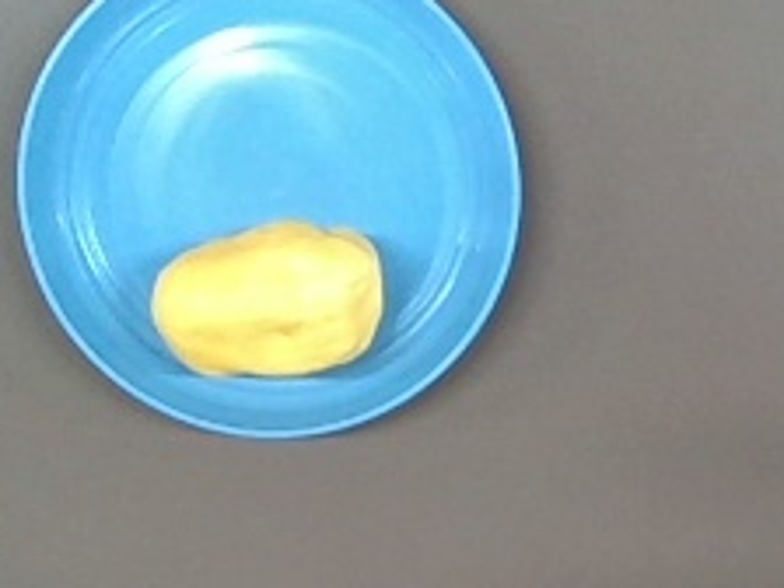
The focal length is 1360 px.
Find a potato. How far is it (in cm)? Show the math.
Location: (267, 302)
Edge pixels: (152, 299), (383, 299)
Apparent size = 383 - 152 = 231 px
True size ≈ 8.9 cm
Depth = focal length · true size / apparent size = 1360 · 8.9 / 231 = 52.4 cm
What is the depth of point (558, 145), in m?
0.56
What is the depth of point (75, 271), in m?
0.55
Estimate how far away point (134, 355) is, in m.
0.56
